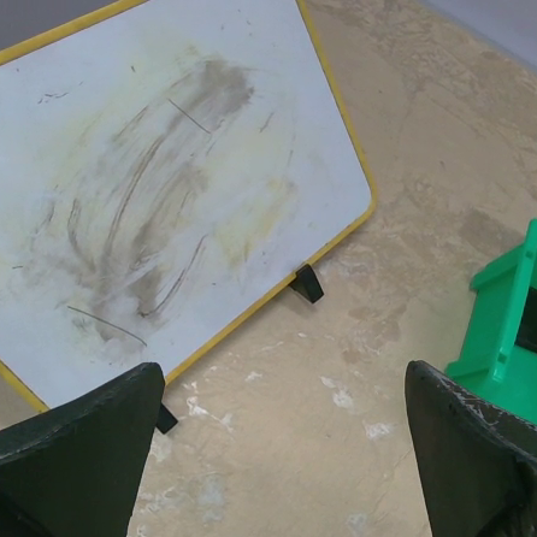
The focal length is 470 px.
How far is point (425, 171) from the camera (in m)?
0.46
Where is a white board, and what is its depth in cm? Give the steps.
Location: (121, 181)
Opposite edges: (63, 26), (192, 362)
Size in the image = sqrt((192 - 63)^2 + (362 - 26)^2) = 360 px
Actual size ≈ 21.6 cm
Distance from the camera = focal length * actual size / size in the image = 470 * 21.6 / 360 = 28.2 cm
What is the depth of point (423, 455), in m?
0.13
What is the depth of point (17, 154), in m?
0.25
